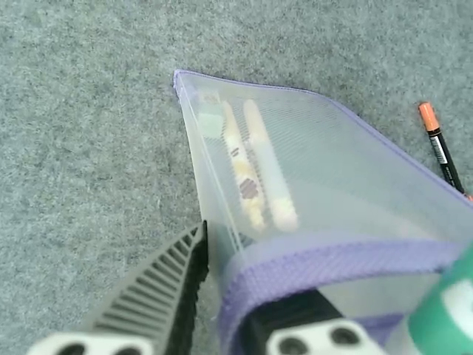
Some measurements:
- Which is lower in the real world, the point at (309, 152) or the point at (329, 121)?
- the point at (329, 121)
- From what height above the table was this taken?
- about 10.6 inches
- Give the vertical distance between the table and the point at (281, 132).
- about 2.2 inches
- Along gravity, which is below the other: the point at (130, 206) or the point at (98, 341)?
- the point at (130, 206)
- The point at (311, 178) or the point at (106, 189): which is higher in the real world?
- the point at (311, 178)
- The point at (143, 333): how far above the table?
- about 7.3 inches
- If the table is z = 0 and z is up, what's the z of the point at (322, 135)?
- about 2.1 inches
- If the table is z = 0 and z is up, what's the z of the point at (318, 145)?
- about 2.5 inches
